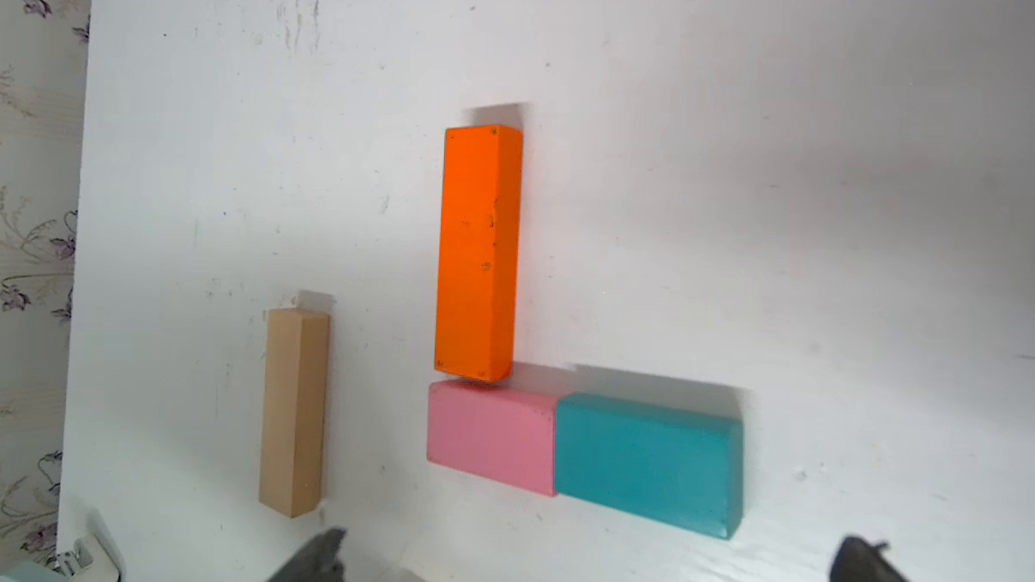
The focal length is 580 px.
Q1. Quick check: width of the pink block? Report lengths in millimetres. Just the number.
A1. 30

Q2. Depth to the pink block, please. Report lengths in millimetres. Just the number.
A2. 199

